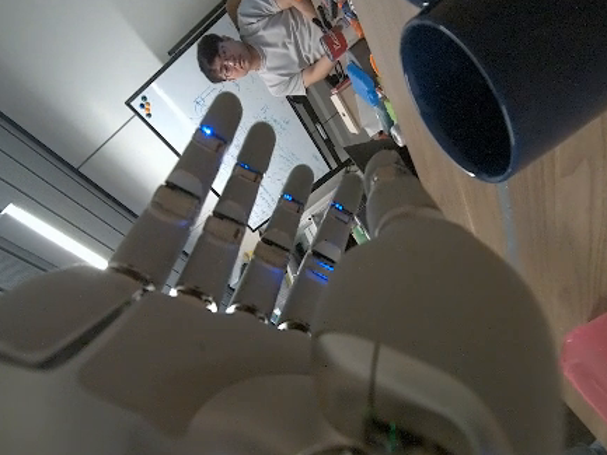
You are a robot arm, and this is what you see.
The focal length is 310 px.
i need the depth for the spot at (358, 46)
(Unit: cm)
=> 87.4cm from the camera.
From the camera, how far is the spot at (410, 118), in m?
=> About 0.533m from the camera.
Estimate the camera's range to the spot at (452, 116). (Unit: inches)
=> That's 7.4in.
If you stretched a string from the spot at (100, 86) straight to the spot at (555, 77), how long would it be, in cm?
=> Looks like 240.5cm.
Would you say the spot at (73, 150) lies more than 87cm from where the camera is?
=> yes
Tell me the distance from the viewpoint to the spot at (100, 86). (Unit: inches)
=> Somewhere near 76.8in.
